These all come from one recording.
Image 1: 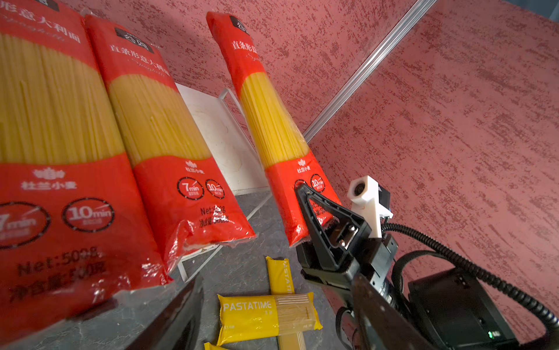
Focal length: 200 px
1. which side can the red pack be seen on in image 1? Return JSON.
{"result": "left"}
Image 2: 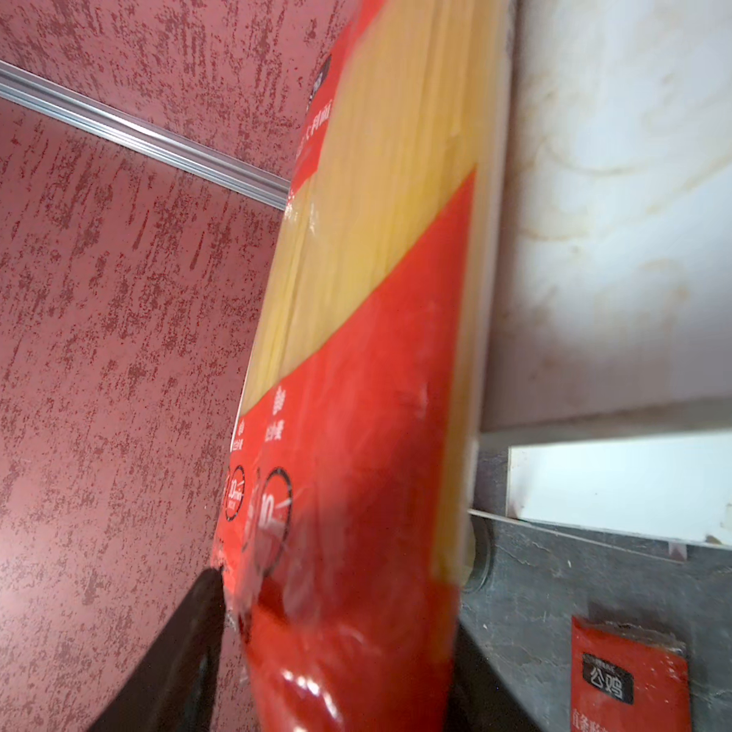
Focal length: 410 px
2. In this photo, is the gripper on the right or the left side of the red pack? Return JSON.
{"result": "left"}
